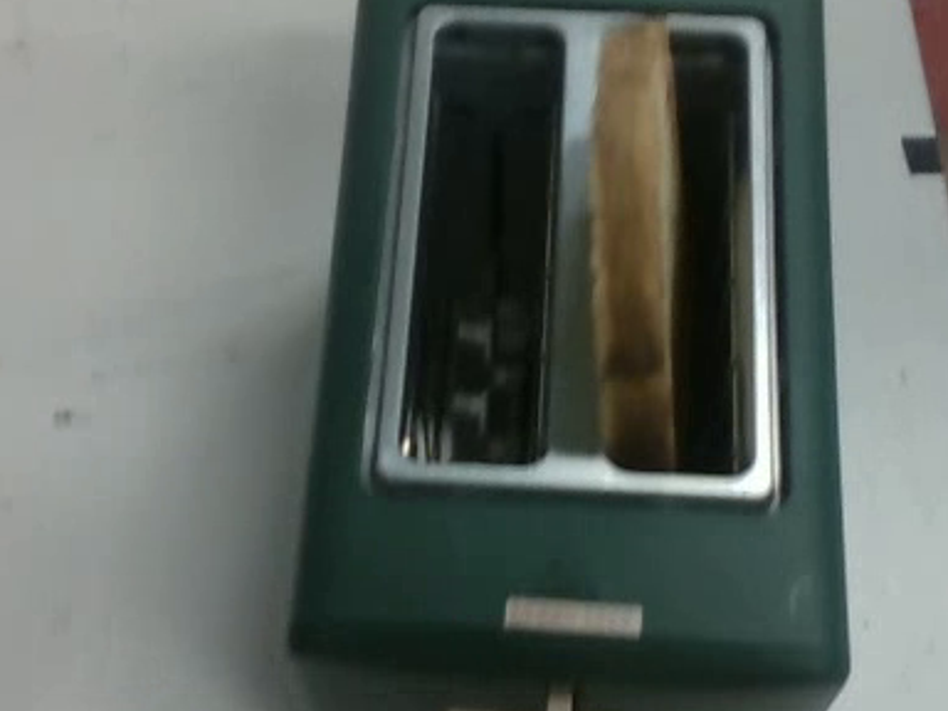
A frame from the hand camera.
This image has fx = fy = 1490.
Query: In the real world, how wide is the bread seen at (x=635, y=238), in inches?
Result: approx. 0.7 in
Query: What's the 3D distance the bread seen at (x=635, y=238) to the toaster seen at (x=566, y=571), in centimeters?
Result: approx. 7.6 cm
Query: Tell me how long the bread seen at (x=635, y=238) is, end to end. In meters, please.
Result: approx. 0.104 m
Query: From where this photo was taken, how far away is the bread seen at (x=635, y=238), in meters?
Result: approx. 0.314 m
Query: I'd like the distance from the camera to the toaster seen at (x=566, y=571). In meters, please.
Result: approx. 0.335 m
